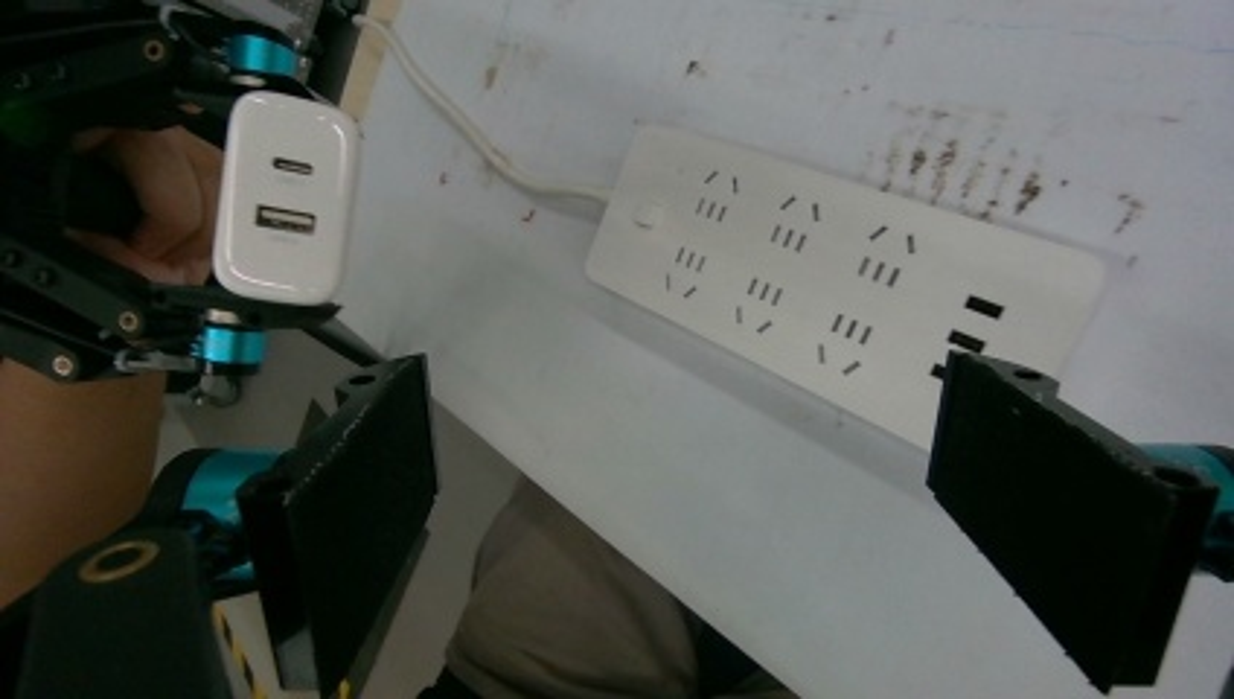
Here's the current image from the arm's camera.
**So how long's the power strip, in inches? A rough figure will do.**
Approx. 8 inches.

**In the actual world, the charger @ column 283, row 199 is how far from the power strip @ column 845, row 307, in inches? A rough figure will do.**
Approx. 8 inches.

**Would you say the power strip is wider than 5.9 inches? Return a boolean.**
False

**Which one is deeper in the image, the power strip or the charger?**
The power strip.

